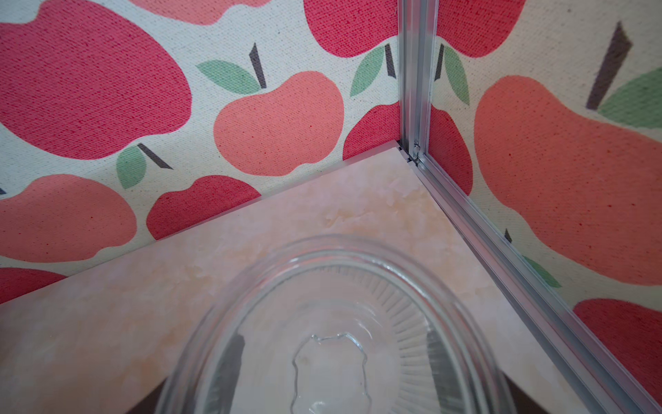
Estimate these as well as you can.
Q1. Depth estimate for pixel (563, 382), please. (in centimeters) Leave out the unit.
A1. 16.8

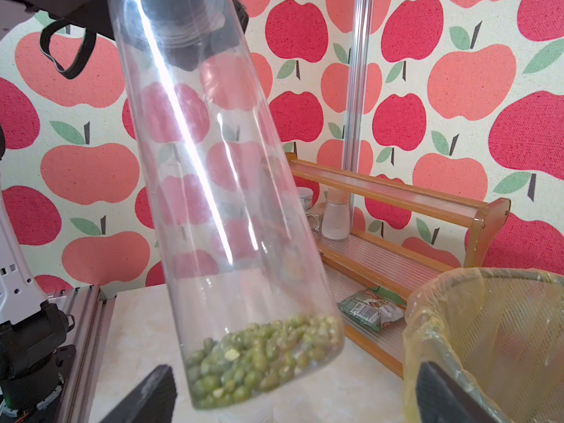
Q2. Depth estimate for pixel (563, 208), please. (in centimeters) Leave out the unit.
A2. 48.0

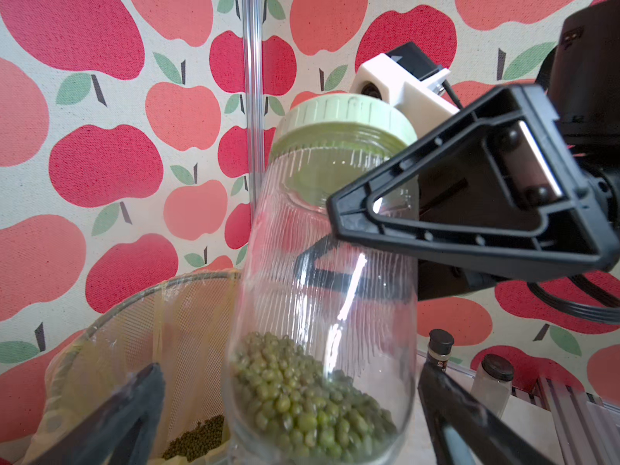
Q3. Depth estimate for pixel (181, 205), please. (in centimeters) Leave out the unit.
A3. 59.0

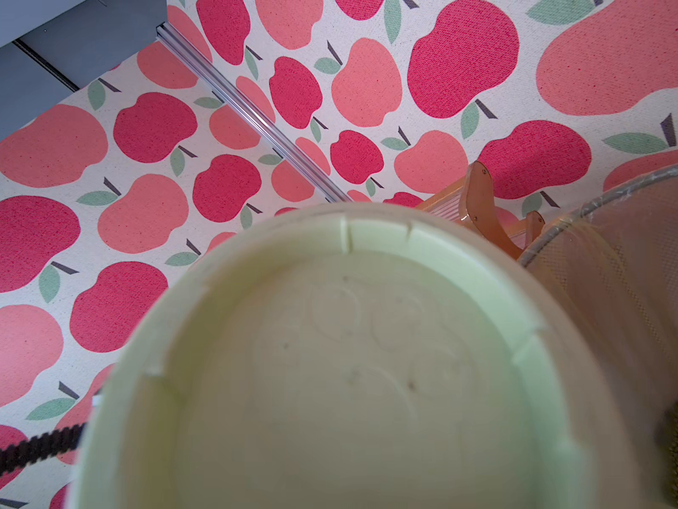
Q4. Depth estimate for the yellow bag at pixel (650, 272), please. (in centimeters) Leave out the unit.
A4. 23.3

